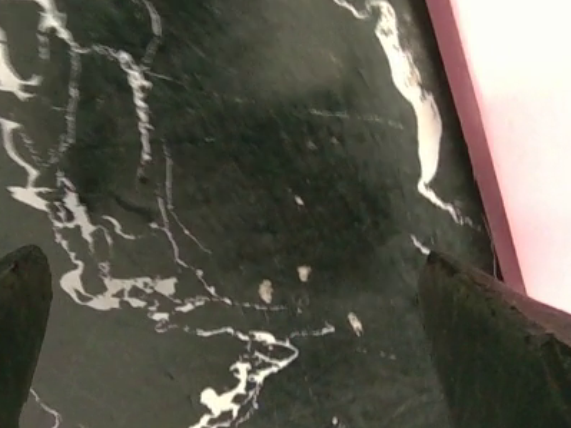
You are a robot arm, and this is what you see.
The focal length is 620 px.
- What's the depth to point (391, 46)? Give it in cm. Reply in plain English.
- Approximately 14.2cm.
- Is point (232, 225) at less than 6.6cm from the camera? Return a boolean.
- False
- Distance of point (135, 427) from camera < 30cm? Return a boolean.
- True
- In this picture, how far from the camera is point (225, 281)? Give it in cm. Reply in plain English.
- About 17.0cm.
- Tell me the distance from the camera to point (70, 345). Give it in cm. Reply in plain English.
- It's about 17.7cm away.
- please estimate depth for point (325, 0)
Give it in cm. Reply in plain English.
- Its depth is about 13.6cm.
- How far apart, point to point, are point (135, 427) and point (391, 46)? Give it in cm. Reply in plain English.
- Around 13.8cm, point to point.
